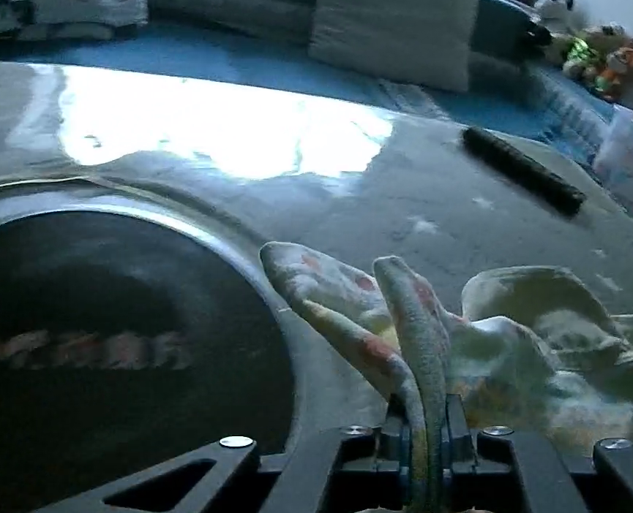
The depth of the glossy bench at column 202, row 142 is 17.6 inches.
From the viewpoint, the surface at column 60, row 16 is farther than the surface at column 609, row 249 by approximately 28.4 inches.
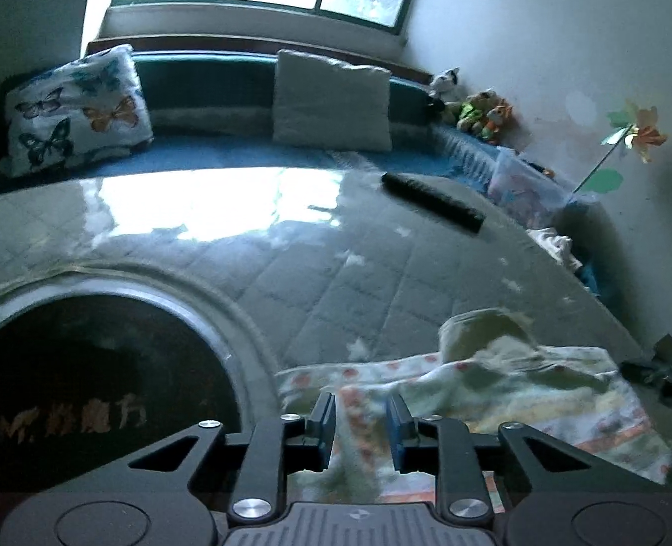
The depth of the quilted mattress at column 269, row 270 is 12.9 inches.
From the viewpoint, the surface at column 367, row 187 is farther than the floral garment at column 508, row 385 by approximately 11.6 inches.
